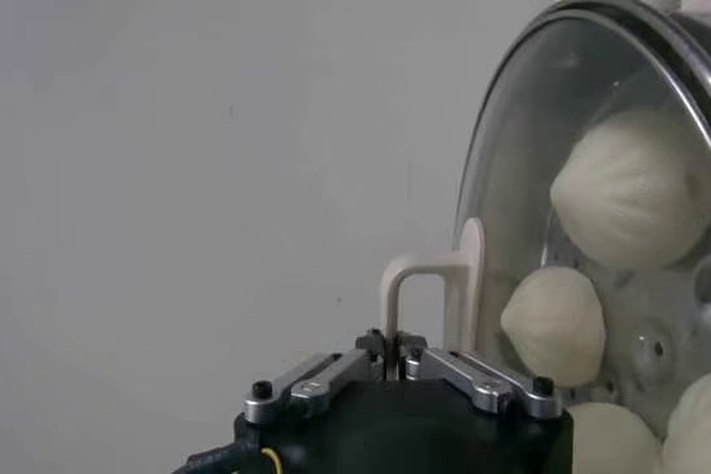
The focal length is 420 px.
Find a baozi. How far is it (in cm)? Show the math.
Location: (553, 314)
Edge pixels: (529, 276), (590, 380)
Size in the image = √((590 − 529)² + (380 − 276)²) = 121 px
Real size ≈ 7.2 cm
Distance from the camera = focal length × real size / size in the image = 420 × 7.2 / 121 = 25.0 cm
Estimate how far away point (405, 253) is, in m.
0.532
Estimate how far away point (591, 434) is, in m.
0.238
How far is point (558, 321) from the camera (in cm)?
25.3
